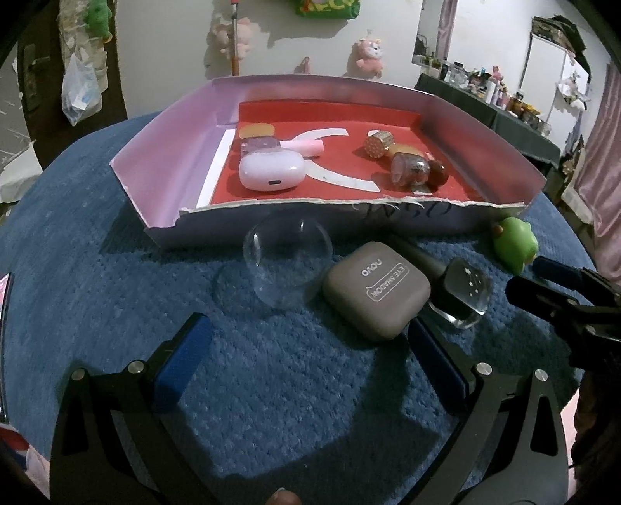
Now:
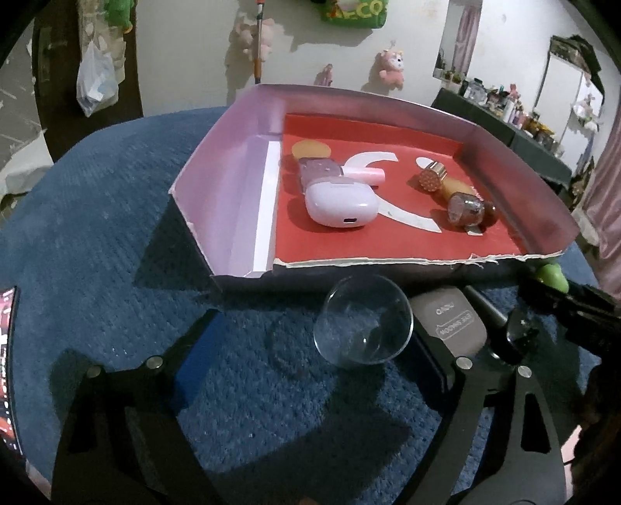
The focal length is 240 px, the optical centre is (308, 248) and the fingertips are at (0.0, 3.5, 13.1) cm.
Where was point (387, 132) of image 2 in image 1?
[340, 110]
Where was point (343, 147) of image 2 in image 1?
[293, 127]
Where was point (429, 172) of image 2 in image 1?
[373, 139]
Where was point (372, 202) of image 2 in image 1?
[300, 165]
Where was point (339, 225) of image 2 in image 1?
[266, 189]
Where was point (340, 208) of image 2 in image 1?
[266, 173]
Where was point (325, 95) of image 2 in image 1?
[274, 82]
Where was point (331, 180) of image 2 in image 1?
[264, 151]
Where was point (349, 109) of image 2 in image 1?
[302, 92]
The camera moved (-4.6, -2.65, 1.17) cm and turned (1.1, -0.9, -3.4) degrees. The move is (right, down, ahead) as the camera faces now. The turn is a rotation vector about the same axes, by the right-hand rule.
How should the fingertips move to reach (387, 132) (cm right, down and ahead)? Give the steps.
Match in image 1: (340, 110)
Lens distortion: too large to triangulate
Depth ≈ 26.8 cm
Right of the camera ≈ 10.0 cm
Down from the camera ≈ -14.7 cm
From the fingertips = (right, down, depth) − fingertips = (10.0, -14.7, 26.8) − (0.0, 3.5, 13.1) = (10.0, -18.2, 13.7) cm
Between the fingers? no
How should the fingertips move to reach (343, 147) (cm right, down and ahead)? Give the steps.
Match in image 1: (293, 127)
Lens distortion: too large to triangulate
Depth ≈ 26.1 cm
Right of the camera ≈ 4.1 cm
Down from the camera ≈ -11.8 cm
From the fingertips = (right, down, depth) − fingertips = (4.1, -11.8, 26.1) − (0.0, 3.5, 13.1) = (4.1, -15.3, 13.0) cm
Between the fingers? no
